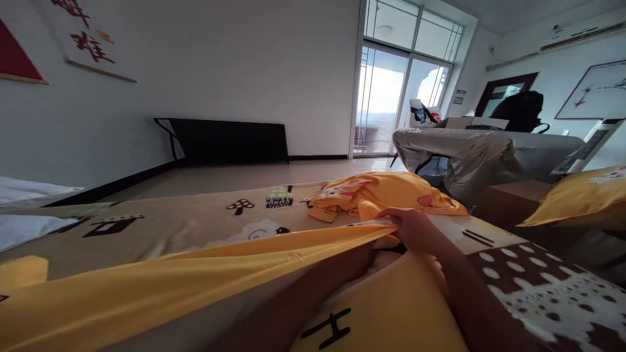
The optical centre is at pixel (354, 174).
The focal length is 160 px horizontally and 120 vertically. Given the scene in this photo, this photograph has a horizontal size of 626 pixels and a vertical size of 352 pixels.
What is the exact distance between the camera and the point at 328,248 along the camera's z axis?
0.707 feet

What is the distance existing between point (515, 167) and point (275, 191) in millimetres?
1269

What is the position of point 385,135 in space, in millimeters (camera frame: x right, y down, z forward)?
(901, -1516, 4636)

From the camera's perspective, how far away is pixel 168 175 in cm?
163.3

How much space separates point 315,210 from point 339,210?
0.09 meters

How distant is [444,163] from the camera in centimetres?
218.4

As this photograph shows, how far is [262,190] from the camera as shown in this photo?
2.404ft

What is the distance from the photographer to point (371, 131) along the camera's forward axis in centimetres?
302.0

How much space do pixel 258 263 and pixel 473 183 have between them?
3.967 feet

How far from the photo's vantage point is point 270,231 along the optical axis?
46.9cm

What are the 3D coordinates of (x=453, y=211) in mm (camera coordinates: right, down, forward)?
(371, 181, 591)

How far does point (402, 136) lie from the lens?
147.6 cm

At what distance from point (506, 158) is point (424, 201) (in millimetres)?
665

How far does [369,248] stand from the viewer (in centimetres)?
26.0

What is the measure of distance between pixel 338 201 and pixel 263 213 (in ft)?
0.91

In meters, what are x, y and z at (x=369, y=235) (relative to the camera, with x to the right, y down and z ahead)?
(0.021, 0.123, 0.238)

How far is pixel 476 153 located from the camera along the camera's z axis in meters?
0.93

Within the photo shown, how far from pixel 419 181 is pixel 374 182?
0.658 ft
